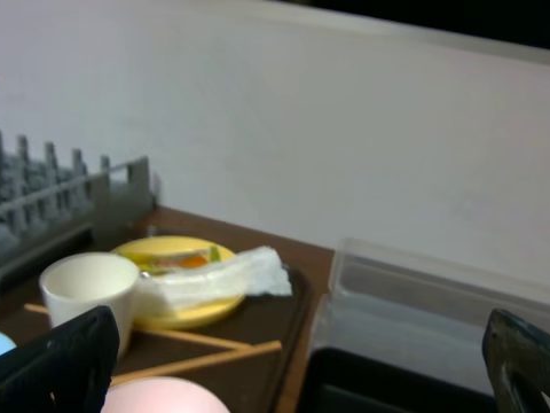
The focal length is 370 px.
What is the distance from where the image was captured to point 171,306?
0.439m

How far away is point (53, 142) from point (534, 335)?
80.5 cm

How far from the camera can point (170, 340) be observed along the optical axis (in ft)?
1.296

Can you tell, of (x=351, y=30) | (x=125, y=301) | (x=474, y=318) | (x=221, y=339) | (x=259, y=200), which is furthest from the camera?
(x=259, y=200)

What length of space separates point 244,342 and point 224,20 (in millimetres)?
469

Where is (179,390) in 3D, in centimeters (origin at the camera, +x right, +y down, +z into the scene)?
(-7.4, 14.2, 29.1)

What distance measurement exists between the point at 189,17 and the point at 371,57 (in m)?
0.291

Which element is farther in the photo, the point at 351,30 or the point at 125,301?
the point at 351,30

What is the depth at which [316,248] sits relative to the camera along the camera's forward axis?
64.3cm

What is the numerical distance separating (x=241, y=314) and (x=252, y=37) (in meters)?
0.409

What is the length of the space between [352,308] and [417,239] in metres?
0.286

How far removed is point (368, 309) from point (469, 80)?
370 millimetres

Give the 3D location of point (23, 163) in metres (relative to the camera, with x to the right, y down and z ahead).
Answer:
(-0.440, -0.075, 0.671)

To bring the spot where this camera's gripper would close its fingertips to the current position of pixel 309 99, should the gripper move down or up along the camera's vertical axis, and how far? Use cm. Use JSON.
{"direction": "up", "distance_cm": 20.2}

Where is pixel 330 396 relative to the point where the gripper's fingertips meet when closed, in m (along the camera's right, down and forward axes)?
(0.049, 0.150, 0.264)

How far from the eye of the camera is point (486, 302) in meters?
0.450

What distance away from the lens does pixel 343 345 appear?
1.376 feet

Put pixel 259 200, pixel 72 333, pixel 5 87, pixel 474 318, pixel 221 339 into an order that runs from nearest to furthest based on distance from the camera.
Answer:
pixel 72 333 < pixel 221 339 < pixel 474 318 < pixel 259 200 < pixel 5 87

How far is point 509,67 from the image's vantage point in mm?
498

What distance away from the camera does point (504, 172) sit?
21.12 inches

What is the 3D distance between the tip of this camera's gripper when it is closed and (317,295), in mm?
432

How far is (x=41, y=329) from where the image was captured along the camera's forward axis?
0.381 m

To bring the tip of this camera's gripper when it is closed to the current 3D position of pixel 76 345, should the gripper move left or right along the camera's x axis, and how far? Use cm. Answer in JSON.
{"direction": "left", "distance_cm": 4.8}

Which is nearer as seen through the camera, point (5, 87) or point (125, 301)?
point (125, 301)

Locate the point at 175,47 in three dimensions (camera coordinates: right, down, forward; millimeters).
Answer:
(-159, -256, 606)

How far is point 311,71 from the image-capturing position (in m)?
0.565

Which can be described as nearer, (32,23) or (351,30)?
(351,30)
